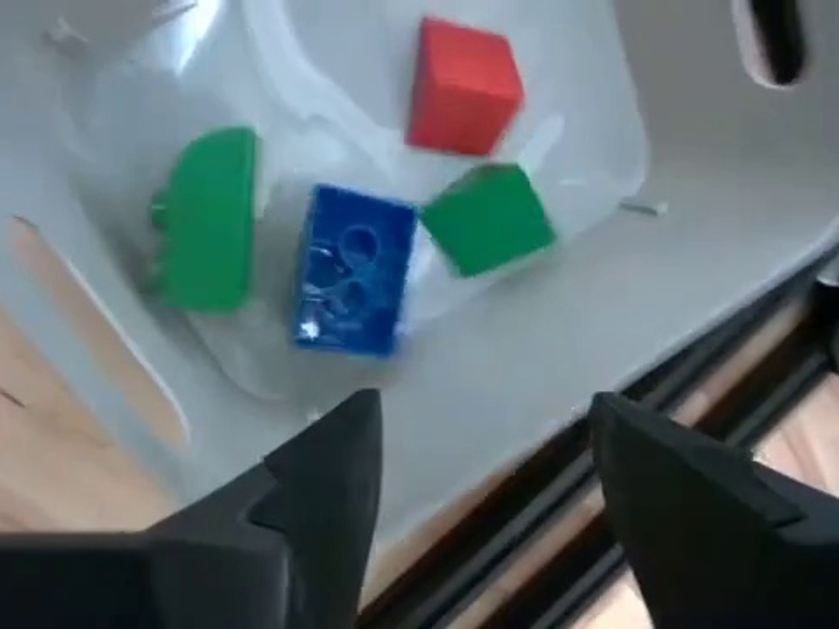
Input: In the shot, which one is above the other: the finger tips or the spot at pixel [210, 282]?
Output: the spot at pixel [210, 282]
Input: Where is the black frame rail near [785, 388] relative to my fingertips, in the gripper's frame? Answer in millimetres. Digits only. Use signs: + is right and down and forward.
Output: (159, 74, 152)
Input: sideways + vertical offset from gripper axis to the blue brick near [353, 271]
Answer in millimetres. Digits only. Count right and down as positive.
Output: (-35, -11)
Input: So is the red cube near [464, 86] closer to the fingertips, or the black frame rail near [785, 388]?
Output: red cube
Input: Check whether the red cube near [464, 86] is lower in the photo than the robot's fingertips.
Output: no
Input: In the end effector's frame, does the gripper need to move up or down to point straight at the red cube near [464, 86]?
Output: up
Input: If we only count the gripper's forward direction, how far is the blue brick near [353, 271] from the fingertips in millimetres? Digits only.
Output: 60
